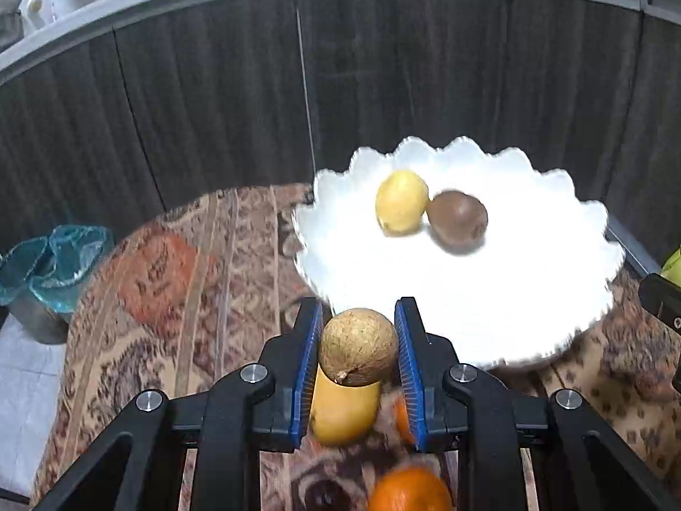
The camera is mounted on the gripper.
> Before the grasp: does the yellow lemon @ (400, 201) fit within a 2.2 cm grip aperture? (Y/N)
N
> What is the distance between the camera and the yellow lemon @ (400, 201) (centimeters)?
I'd say 33.4 cm.
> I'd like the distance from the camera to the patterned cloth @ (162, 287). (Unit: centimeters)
I'd say 31.0 cm.
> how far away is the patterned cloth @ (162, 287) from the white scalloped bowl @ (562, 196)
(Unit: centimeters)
41.7 cm or so.
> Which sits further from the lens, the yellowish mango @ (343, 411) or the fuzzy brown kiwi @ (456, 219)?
The fuzzy brown kiwi, by depth.
